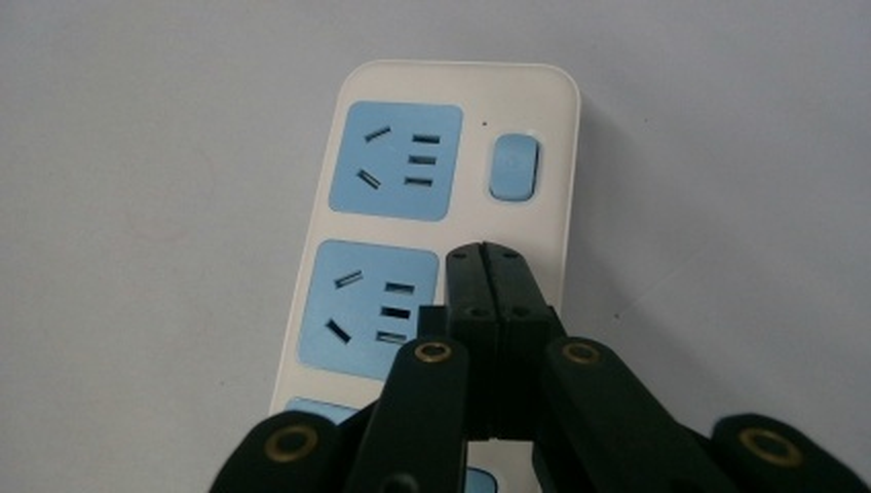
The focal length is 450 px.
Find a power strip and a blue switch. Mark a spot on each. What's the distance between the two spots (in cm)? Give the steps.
Power strip: pixel (448, 171), depth ≈ 12.0 cm
Blue switch: pixel (516, 153), depth ≈ 11.7 cm
Difference across the image ≈ 1.8 cm
Depth difference = 12.0 - 11.7 = 0.3 cm
Distance = sqrt(difference across the image^2 + depth difference^2) = sqrt(1.8^2 + 0.3^2) = 1.8 cm
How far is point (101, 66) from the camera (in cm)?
19.5
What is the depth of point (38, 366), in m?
0.167
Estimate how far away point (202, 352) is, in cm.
15.4
